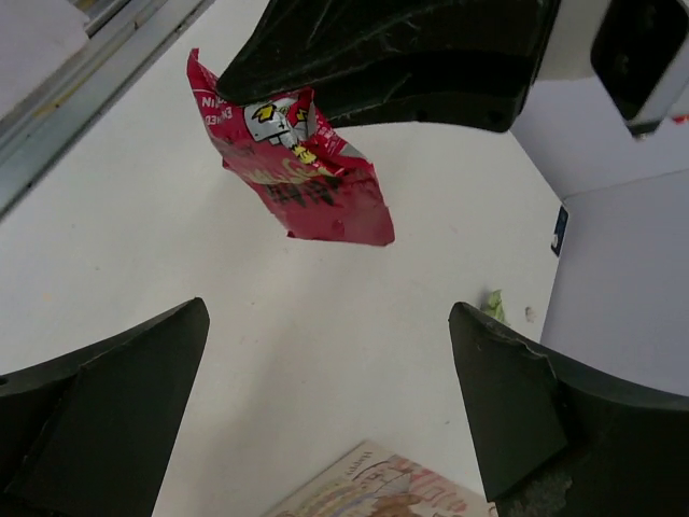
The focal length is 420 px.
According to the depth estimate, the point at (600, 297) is seventy-two centimetres from the camera.
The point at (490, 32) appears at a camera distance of fifteen centimetres.
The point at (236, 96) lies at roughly sixteen centimetres from the camera.
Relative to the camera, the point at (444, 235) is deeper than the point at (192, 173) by twenty-one centimetres.
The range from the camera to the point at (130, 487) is ten centimetres.
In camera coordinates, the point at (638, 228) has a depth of seventy-three centimetres.
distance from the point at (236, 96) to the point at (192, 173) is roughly twenty-five centimetres
